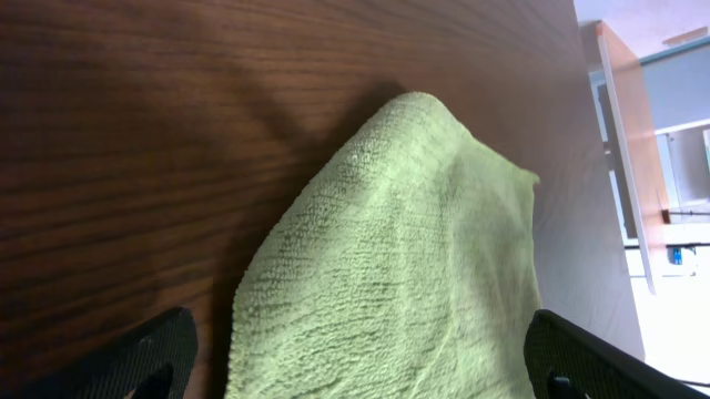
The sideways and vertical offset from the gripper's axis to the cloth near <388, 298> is 16 mm to the right and 46 mm down.
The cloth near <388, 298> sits 79 mm from the gripper's fingertips.
